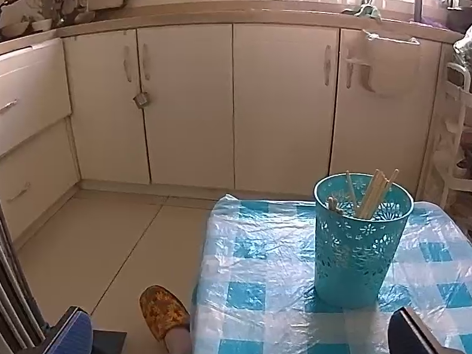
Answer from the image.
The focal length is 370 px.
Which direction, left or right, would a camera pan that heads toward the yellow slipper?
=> left
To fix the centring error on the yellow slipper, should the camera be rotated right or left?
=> left
